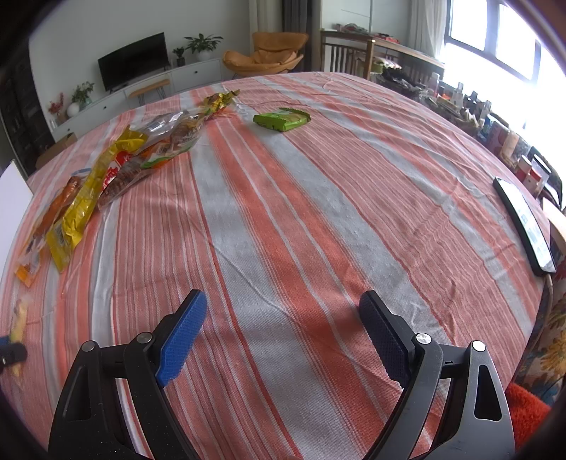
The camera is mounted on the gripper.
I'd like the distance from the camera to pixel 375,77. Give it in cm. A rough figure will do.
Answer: 64 cm.
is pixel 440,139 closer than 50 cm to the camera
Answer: Yep.
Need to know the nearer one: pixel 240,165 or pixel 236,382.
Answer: Pixel 236,382.
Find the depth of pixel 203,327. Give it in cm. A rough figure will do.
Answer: 11 cm.
